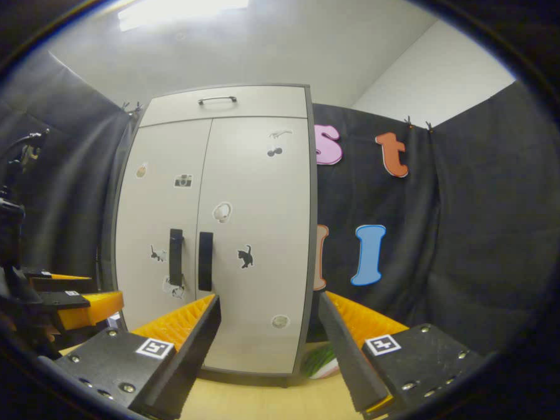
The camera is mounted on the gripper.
1. What's the depth to the surface at (x=371, y=153)? Use a full sentence.
The surface at (x=371, y=153) lies at roughly 0.870 m from the camera.
2. Can you tell how far the surface at (x=361, y=160) is from the camera? Use a full sentence.
The surface at (x=361, y=160) has a depth from the camera of 0.861 m.
3. does the surface at (x=238, y=104) sit further than 0.73 m away from the lens
no
4. Let me know the depth of the surface at (x=404, y=334). Use a full sentence.
Measured from the camera, the surface at (x=404, y=334) is 0.067 m away.
